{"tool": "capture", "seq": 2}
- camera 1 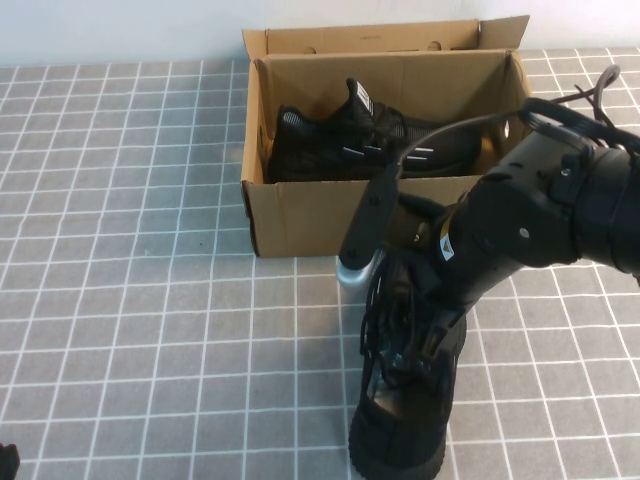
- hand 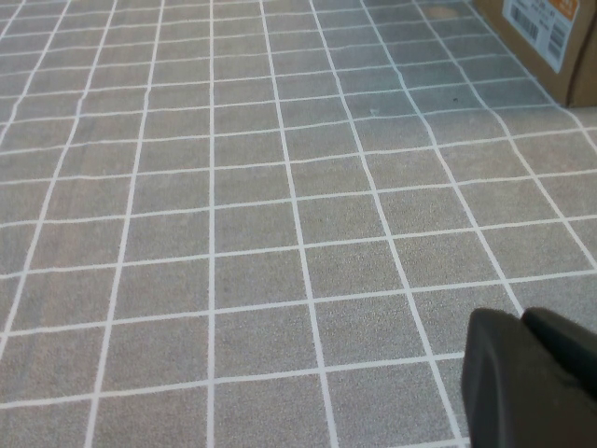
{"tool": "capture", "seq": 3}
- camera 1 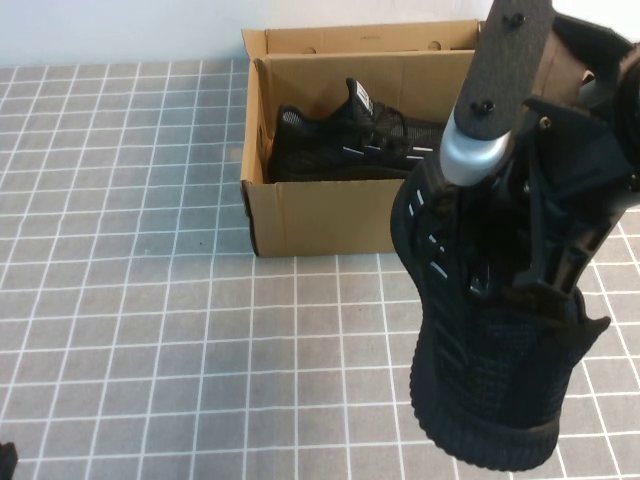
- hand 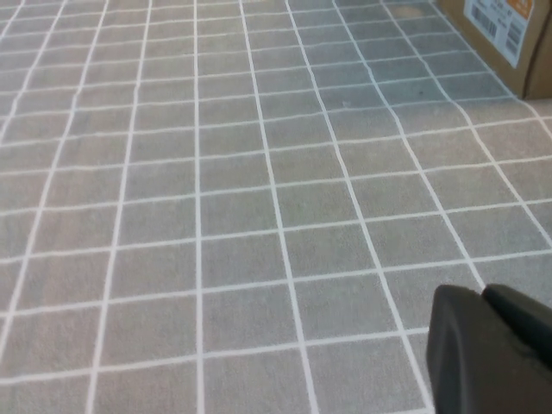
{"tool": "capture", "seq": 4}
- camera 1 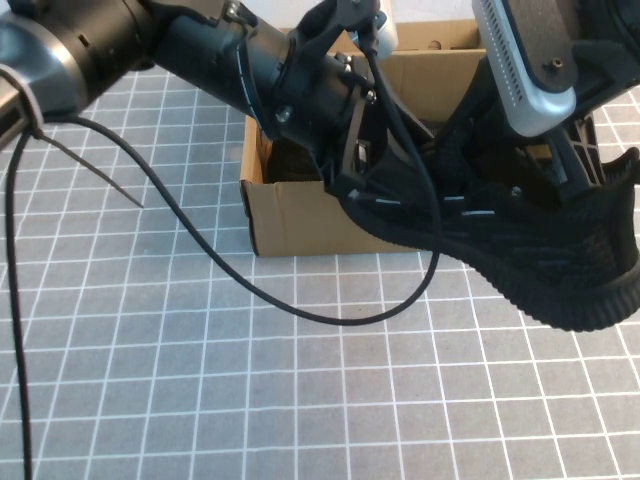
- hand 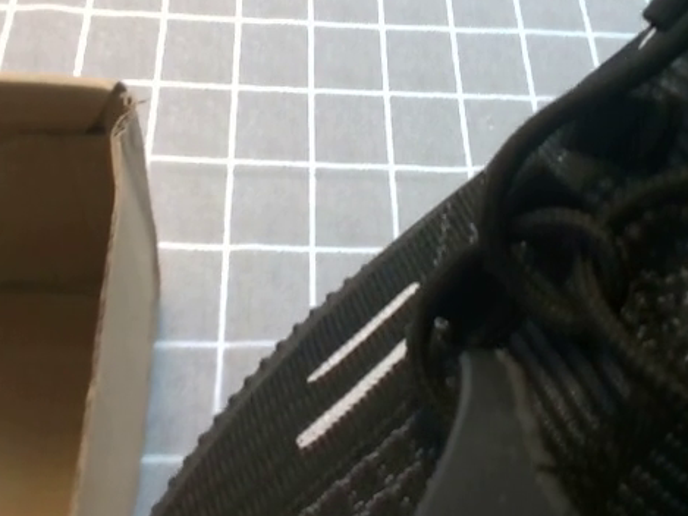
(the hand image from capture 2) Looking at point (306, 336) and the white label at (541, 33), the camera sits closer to point (306, 336).
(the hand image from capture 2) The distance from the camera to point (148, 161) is 14 inches.
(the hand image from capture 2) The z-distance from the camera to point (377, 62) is 18 inches.
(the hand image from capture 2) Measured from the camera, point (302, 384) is 9 inches away.
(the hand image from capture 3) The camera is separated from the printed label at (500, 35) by 16 inches.
